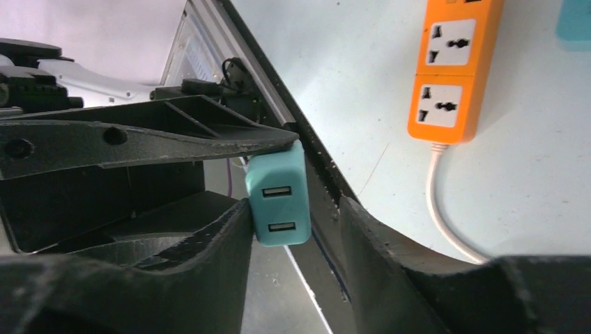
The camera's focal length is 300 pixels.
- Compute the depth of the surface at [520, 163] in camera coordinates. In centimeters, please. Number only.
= 24.0
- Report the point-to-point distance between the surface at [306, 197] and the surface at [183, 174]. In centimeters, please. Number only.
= 9.7
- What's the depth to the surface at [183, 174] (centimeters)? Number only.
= 19.1
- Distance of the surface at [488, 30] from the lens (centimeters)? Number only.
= 22.5
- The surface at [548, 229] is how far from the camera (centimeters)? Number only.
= 23.2
